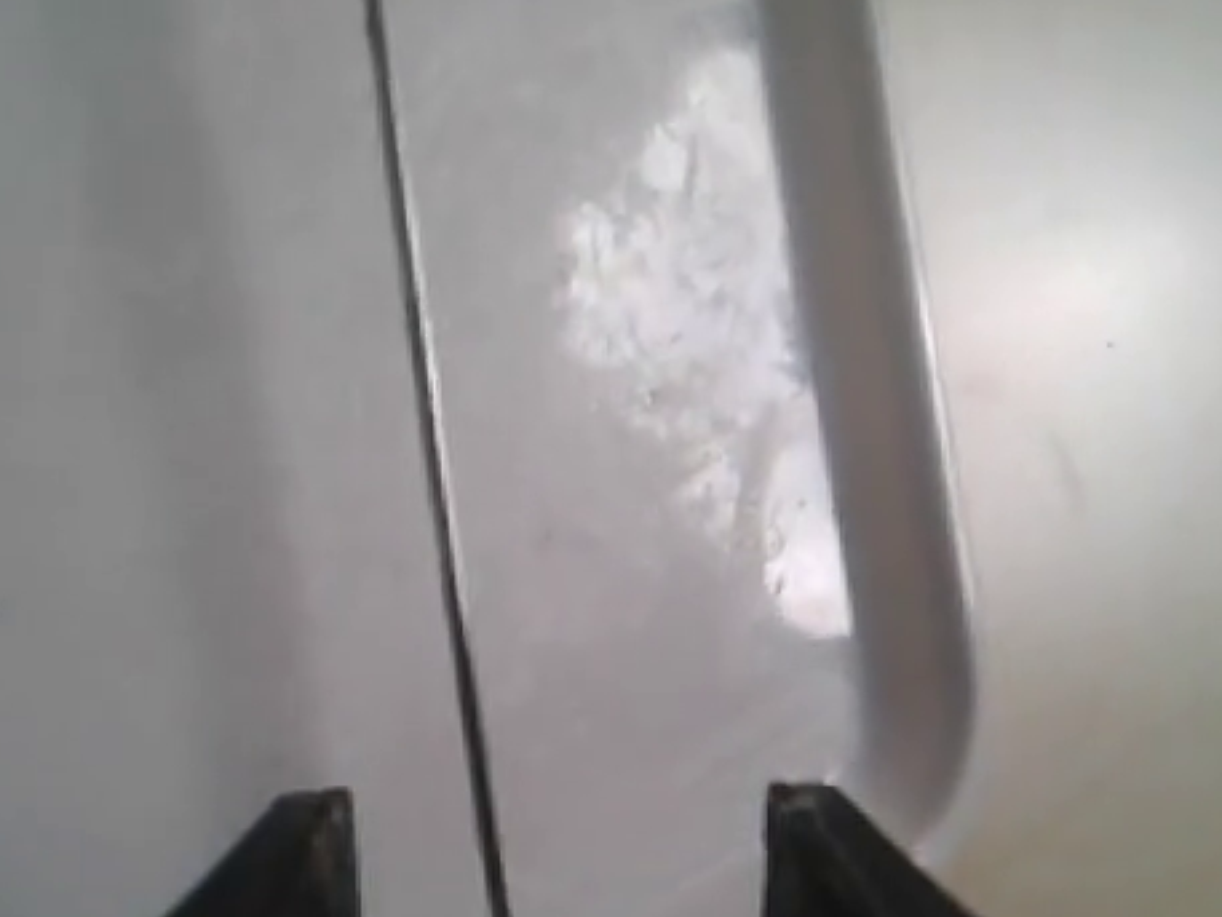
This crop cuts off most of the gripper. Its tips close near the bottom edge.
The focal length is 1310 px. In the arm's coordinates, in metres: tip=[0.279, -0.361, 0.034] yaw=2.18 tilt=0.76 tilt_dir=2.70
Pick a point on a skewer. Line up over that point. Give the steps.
Skewer: at (453, 624)
Where the gripper would land: (325, 806)
Error right in the picture ≈ 0.019 m
Error up in the picture ≈ 0.020 m
Picture right, in the arm's axes = (cos(yaw), sin(yaw)) = (cos(2.18), sin(2.18)) = (-0.572, 0.820)
Picture up, in the arm's axes = (-sin(yaw), cos(yaw)) = (-0.820, -0.572)
Move = error right · picture right + error up · picture up = 0.019 · (-0.572, 0.820) + 0.020 · (-0.820, -0.572) = (-0.027, 0.004) m
New position = tip + move = (0.279, -0.361) + (-0.027, 0.004) = (0.252, -0.357) m
Distance to move = √((-0.027)² + 0.004²) = 0.027 m
Already lined up (within 0.02 m)? 0.027 ≥ 0.02, so no
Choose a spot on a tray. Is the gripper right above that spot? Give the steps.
Tray: at (875, 487)
Where the gripper would land: (325, 806)
Error right in the picture ≈ 0.099 m
Error up in the picture ≈ 0.038 m
Picture right, in the arm's axes = (cos(yaw), sin(yaw)) = (cos(2.18), sin(2.18)) = (-0.572, 0.820)
Picture up, in the arm's axes = (-sin(yaw), cos(yaw)) = (-0.820, -0.572)
Move = error right · picture right + error up · picture up = 0.099 · (-0.572, 0.820) + 0.038 · (-0.820, -0.572) = (-0.088, 0.059) m
New position = tip + move = (0.279, -0.361) + (-0.088, 0.059) = (0.191, -0.302) m
Distance to move = √((-0.088)² + 0.059²) = 0.106 m
Lined up (within 0.02 m)? 0.106 ≥ 0.02, so no
